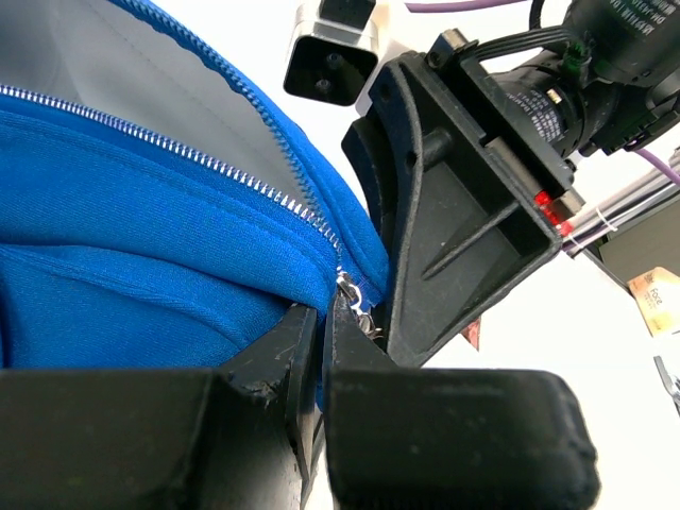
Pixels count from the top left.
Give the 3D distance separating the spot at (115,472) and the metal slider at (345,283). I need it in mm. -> ~118mm
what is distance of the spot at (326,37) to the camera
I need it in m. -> ~0.198m
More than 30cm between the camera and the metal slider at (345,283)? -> no
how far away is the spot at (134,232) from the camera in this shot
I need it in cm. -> ~12.7cm
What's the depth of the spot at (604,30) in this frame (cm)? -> ~17.9cm
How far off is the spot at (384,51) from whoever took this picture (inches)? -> ~8.2in
